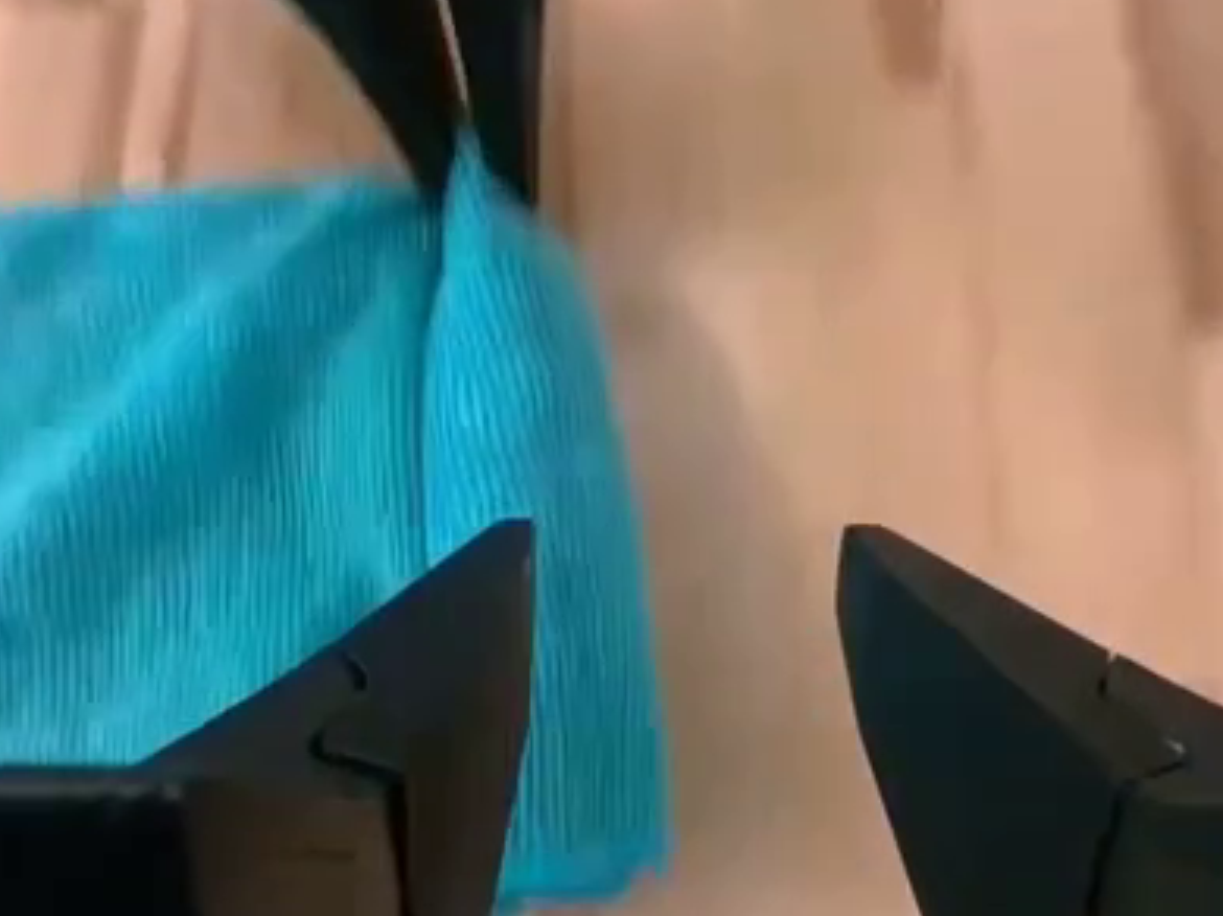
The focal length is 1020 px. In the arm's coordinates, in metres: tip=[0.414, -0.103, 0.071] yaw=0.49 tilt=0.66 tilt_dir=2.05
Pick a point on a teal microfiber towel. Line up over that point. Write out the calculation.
Teal microfiber towel: at (45, 453)
Spot straight below the gripper: (667, 637)
Error right in the image ≈ -0.115 m
Error up in the image ≈ 0.032 m
Image right, in the arm's axes = (cos(yaw), sin(yaw)) = (cos(0.49), sin(0.49)) = (0.882, 0.471)
Image up, in the arm's axes = (-sin(yaw), cos(yaw)) = (-0.471, 0.882)
Move = error right × image right + error up × image up = -0.115 × (0.882, 0.471) + 0.032 × (-0.471, 0.882) = (-0.117, -0.026) m
Target = tip + move = (0.414, -0.103) + (-0.117, -0.026) = (0.297, -0.129) m
Length of the move = √((-0.117)² + (-0.026)²) = 0.120 m
Lined up before the move (within 0.02 m)? 0.120 ≥ 0.02, so no
